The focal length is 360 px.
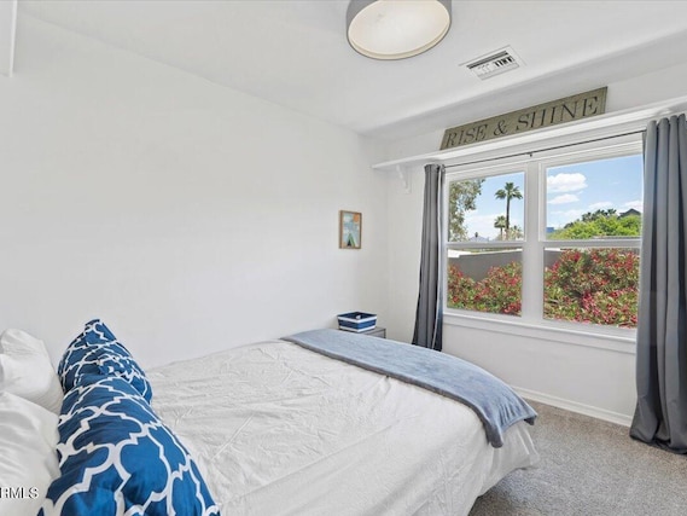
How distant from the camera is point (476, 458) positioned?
146 centimetres

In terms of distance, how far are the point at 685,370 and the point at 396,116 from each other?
8.75 feet

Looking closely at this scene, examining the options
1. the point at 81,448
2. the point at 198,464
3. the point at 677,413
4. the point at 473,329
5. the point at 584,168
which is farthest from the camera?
the point at 473,329

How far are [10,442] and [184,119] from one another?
207 centimetres

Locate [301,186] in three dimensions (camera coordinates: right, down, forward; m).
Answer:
(-0.36, -0.61, 3.08)

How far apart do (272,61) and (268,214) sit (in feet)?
3.56

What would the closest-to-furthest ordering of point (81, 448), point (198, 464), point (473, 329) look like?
1. point (81, 448)
2. point (198, 464)
3. point (473, 329)

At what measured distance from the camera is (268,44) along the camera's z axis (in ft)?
6.71

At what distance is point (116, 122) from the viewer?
2.09 m

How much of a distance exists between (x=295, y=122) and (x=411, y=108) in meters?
0.97

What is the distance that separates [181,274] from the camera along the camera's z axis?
237cm

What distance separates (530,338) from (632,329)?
66cm

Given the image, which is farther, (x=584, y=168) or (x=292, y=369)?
(x=584, y=168)

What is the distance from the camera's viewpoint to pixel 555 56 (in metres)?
2.18

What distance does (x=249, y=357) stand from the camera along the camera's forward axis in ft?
7.14

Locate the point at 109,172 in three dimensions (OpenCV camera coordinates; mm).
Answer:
(-1358, -497, 2067)

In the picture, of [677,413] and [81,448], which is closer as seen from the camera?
[81,448]

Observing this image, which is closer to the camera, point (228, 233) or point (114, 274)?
point (114, 274)

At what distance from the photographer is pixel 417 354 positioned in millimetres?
2144

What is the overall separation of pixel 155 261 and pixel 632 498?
2867mm

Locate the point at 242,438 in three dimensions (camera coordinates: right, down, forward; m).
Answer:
(-0.36, 0.64, 1.27)

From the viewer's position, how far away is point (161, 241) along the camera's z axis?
2275mm

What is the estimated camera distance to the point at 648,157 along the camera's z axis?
233cm
